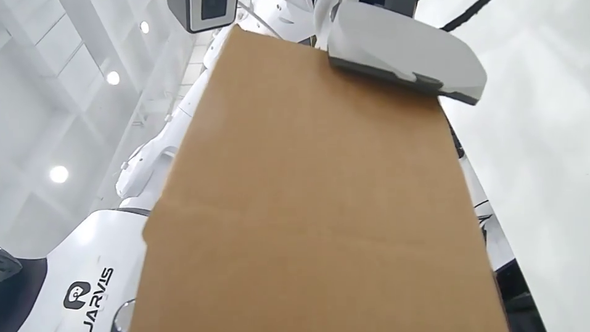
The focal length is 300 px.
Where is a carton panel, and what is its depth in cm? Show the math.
Position in the image: (321, 234)
Endpoints: (145, 226), (497, 288)
Size in the image = √((497 − 145)² + (288 − 226)²) = 357 px
Physical size ≈ 7.8 cm
Depth = focal length × physical size / size in the image = 300 × 7.8 / 357 = 6.6 cm
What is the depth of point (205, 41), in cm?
640.6
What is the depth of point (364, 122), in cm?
8.8
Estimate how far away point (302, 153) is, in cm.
7.8
